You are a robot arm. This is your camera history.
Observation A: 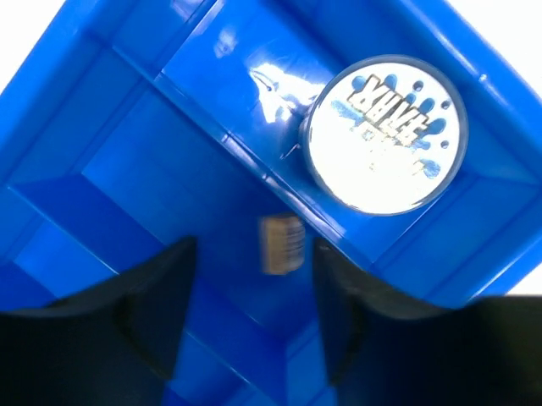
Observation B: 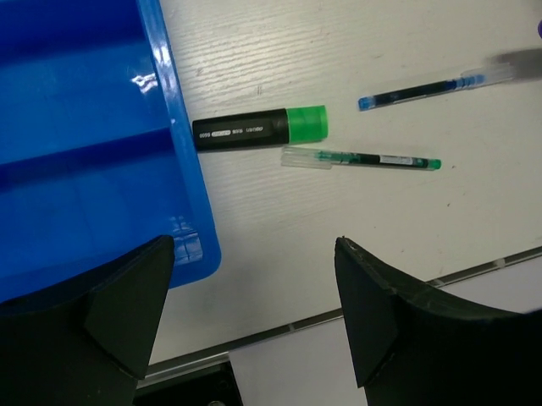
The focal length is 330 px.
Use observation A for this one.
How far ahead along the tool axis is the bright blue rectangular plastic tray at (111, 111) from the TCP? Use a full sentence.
Ignoring sideways offset, the bright blue rectangular plastic tray at (111, 111) is ahead of the fingertips along the approach axis by 7.5 centimetres.
